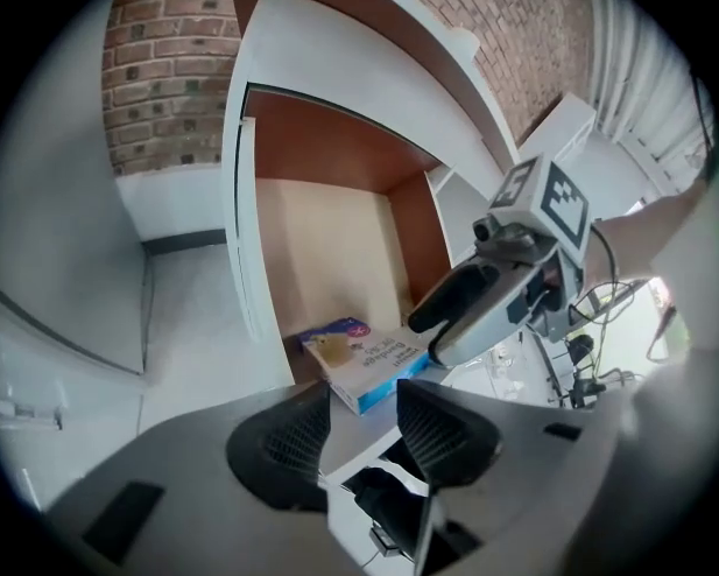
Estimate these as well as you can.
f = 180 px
From the viewpoint, point x=354, y=220 is farther than the open desk drawer at pixel x=324, y=250 by approximately 4 centimeters.
From the viewpoint, point x=381, y=258 is farther than point x=372, y=448 by approximately 24 centimeters.
From the viewpoint, point x=367, y=297 is farther than point x=323, y=362 by approximately 13 centimeters.
From the viewpoint, point x=331, y=307 is farther than point x=408, y=387 by approximately 15 centimeters.
The distance from point x=408, y=387 to the open desk drawer at pixel x=324, y=250 is 21 centimeters.
